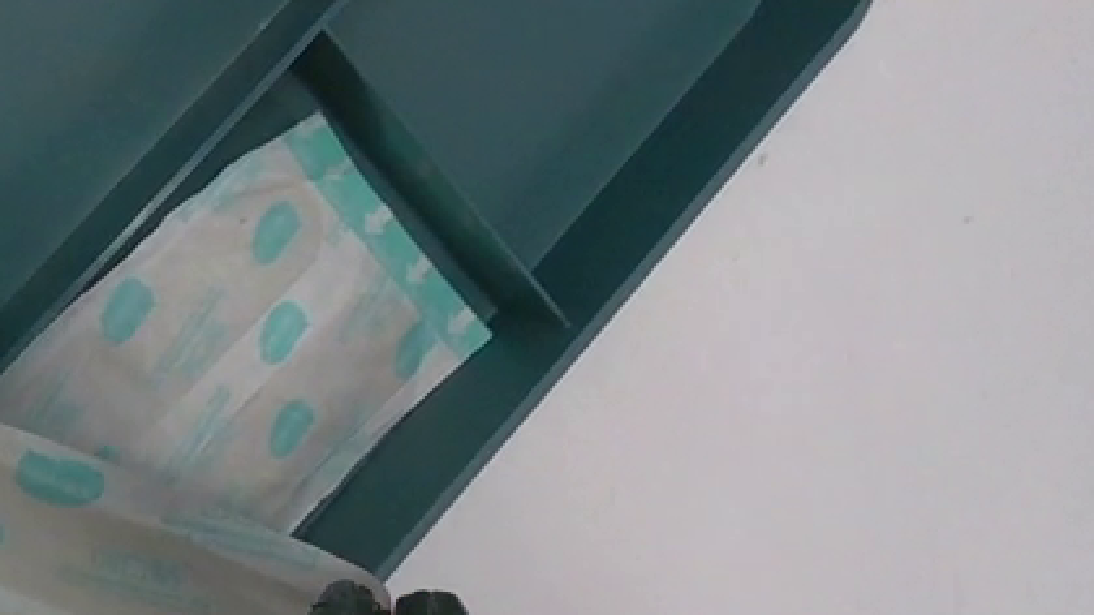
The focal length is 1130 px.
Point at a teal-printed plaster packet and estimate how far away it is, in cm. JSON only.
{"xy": [227, 368], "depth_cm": 21.4}
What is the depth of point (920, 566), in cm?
33.2
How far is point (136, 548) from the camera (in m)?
0.18
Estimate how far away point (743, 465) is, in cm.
28.6
